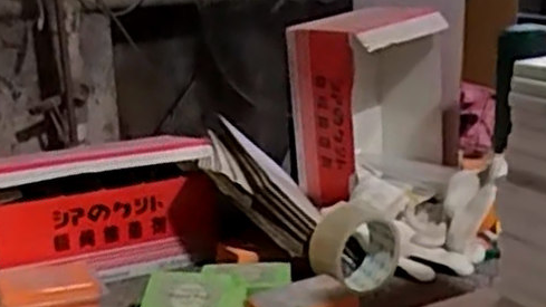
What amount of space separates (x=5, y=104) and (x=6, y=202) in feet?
5.242

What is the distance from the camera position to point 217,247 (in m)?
0.918

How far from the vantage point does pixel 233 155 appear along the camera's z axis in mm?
1008

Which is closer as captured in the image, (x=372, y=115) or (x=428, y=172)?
(x=428, y=172)

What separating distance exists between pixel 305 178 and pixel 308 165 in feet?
0.071

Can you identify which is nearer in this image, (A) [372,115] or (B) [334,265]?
(B) [334,265]

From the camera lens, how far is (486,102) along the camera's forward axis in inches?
49.59

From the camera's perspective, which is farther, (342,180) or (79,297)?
(342,180)

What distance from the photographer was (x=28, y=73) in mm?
2372

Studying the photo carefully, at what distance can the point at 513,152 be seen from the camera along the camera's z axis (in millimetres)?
570

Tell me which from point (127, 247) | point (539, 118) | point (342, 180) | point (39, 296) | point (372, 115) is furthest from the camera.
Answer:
point (372, 115)

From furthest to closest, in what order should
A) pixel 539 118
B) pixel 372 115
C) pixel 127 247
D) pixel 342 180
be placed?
pixel 372 115
pixel 342 180
pixel 127 247
pixel 539 118

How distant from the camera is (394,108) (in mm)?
1212

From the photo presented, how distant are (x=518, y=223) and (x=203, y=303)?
332mm

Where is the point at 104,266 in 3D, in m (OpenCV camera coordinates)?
(-0.190, 0.127, 0.922)

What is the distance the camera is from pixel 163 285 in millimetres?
813

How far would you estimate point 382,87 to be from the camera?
3.921 ft

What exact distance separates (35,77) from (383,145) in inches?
55.72

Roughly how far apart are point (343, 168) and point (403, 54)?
200 millimetres

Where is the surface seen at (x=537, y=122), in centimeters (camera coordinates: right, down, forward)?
(17.5, -2.1, 54.3)

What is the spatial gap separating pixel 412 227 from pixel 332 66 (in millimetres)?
230

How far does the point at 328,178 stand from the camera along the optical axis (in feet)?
3.583

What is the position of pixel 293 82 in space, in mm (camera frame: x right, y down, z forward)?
(28, -99, 1137)
